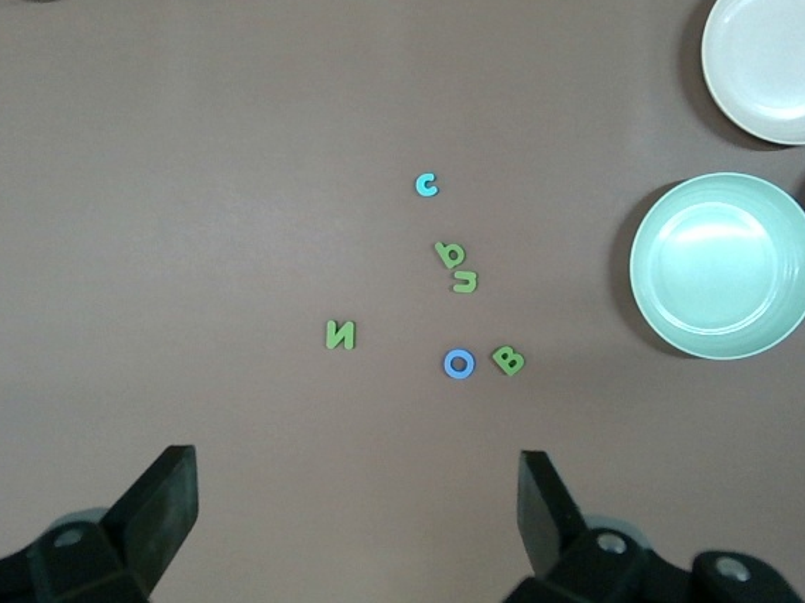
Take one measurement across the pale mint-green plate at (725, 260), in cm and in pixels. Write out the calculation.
Actual size: about 19.8 cm
Edges: (725, 174), (725, 359)
Apparent size = 359 - 174 = 185 px
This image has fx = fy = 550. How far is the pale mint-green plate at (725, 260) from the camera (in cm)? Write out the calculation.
Depth = focal length * actual size / apparent size = 550 * 19.8 / 185 = 58.9 cm
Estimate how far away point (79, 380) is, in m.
0.632
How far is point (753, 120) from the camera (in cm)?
58.7
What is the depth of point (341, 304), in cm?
61.9
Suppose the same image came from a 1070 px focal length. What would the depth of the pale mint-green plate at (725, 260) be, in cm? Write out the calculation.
Depth = focal length * actual size / apparent size = 1070 * 19.8 / 185 = 114.5 cm
